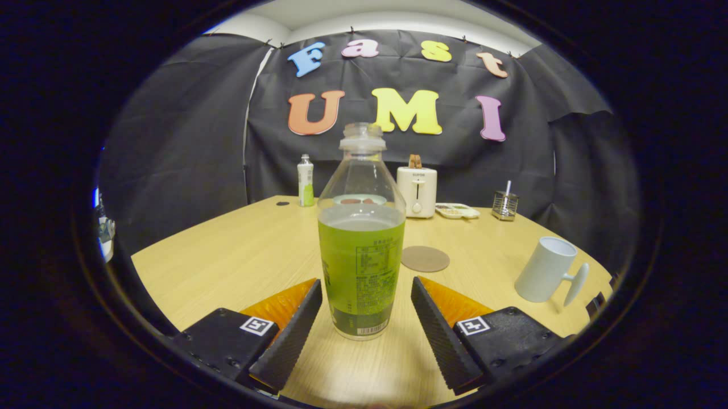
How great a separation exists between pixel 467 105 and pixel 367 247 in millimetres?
1015

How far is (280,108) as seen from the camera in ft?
2.481

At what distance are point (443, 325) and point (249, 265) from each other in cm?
28.2

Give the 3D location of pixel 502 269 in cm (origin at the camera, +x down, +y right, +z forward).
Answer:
(12.3, 23.3, 23.9)

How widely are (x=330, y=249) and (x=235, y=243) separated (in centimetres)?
33.1

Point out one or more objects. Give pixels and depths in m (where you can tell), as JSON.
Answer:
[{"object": "clear bottle", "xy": [361, 250]}, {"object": "wooden table", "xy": [239, 261], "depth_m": 0.235}, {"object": "white toaster", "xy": [417, 192], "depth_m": 0.519}, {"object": "plate", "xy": [359, 200], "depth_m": 0.096}, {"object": "round brown coaster", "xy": [425, 258], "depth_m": 0.298}, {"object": "wire holder", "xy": [504, 204]}]

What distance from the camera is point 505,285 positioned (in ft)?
0.624

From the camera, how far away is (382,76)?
710 mm

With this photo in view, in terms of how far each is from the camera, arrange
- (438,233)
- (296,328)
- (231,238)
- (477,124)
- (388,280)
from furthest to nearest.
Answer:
1. (477,124)
2. (438,233)
3. (231,238)
4. (388,280)
5. (296,328)

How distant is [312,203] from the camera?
2.147 feet

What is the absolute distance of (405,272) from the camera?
25.5cm

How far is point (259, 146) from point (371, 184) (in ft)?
3.300

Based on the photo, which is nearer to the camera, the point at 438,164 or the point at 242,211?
the point at 242,211

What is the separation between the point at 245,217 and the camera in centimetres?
48.5

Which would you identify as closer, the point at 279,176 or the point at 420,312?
the point at 420,312

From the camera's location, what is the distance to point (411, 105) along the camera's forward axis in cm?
74.1

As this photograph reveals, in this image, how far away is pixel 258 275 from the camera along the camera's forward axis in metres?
0.210

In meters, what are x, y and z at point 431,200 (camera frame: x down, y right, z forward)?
(-0.028, 0.185, 0.527)
